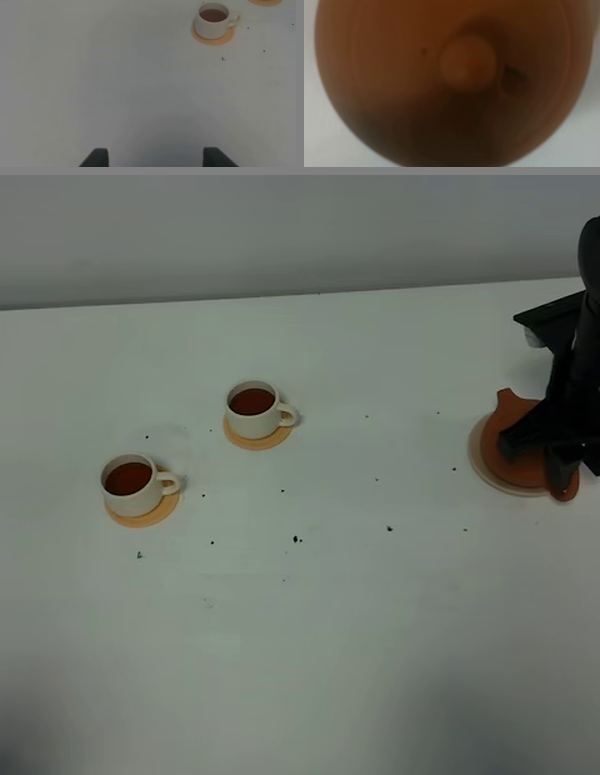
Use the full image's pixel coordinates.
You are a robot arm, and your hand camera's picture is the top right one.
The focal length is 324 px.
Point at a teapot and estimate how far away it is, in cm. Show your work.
Pixel: (455, 76)
Opposite edges: (340, 115), (567, 115)
Size in the image = 567 - 340 = 227 px
Physical size ≈ 10.7 cm
Depth = focal length * physical size / size in the image = 324 * 10.7 / 227 = 15.3 cm
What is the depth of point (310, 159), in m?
0.16
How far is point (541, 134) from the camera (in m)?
0.16
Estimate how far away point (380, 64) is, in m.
0.14
